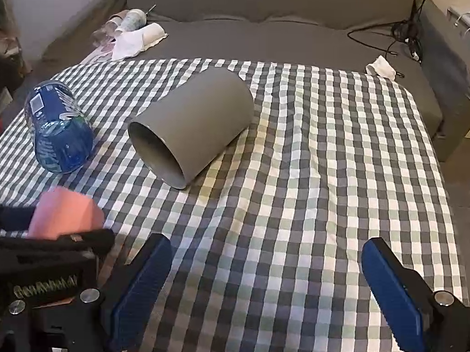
If you cut the photo vertically between the grey cylinder cup and the blue bottle @ column 56, row 122, would the blue bottle @ column 56, row 122 be on the right-hand piece?
A. yes
B. no
Answer: B
If you guide a person facing the camera toward the blue bottle @ column 56, row 122 by clock directions, with 12 straight ahead, is it closer to 9 o'clock or 3 o'clock?
A. 3 o'clock
B. 9 o'clock
Answer: A
